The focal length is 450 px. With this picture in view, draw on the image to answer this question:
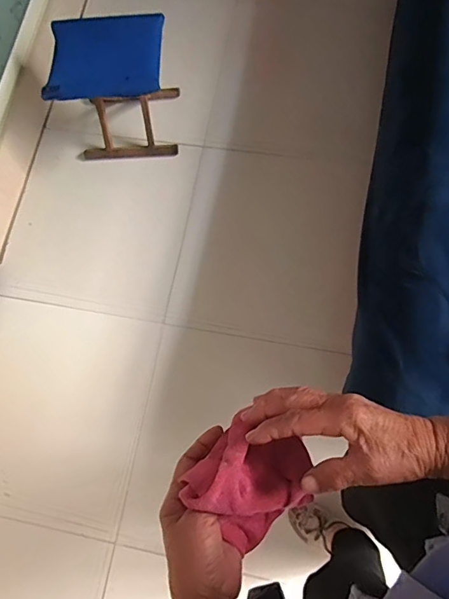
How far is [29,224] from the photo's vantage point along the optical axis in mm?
1485

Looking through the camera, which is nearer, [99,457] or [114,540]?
[114,540]

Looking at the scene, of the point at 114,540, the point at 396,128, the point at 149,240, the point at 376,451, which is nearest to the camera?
the point at 376,451

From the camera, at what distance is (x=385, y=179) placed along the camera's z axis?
103.9cm

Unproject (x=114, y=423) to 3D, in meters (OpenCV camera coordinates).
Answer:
(-0.372, 0.422, 1.530)

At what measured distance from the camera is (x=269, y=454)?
0.408 m

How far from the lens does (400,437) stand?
13.86 inches

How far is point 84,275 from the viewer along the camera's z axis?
4.862 feet

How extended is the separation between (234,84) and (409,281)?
958 millimetres

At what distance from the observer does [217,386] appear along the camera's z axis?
135.3cm

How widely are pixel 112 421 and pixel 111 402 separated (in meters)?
0.061

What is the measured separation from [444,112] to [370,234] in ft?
0.961

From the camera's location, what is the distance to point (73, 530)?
132.3 cm

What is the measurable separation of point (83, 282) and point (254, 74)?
0.873 metres

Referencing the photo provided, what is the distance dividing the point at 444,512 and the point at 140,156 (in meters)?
1.371

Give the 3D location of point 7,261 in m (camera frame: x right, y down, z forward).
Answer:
(-0.700, -0.122, 1.455)

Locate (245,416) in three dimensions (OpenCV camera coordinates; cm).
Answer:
(1.9, 10.8, 41.3)

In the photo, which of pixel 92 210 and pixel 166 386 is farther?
pixel 92 210

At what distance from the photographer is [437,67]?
102.3cm

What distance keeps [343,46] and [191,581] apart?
1.591 m

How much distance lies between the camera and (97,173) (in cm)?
152.0

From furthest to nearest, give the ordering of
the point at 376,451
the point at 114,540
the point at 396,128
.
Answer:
the point at 114,540
the point at 396,128
the point at 376,451

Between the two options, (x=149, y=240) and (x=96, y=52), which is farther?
(x=149, y=240)
